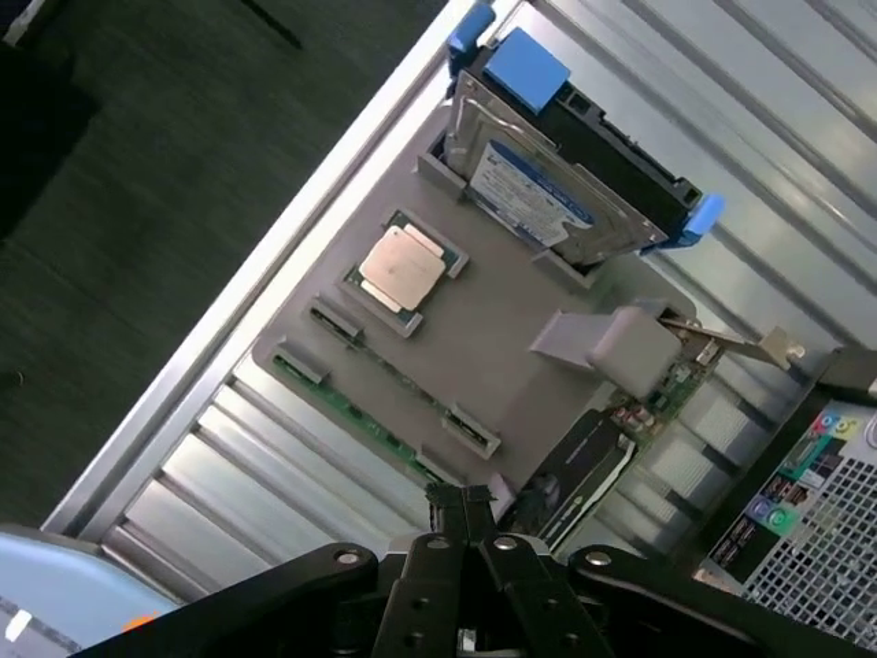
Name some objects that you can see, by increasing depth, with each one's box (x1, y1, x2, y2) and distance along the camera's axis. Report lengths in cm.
1. hard drive: [444, 29, 703, 270]; 21.4 cm
2. green RAM module: [273, 355, 444, 483]; 33.0 cm
3. CPU processor: [343, 210, 467, 337]; 33.2 cm
4. gray plastic tray: [254, 107, 695, 487]; 34.9 cm

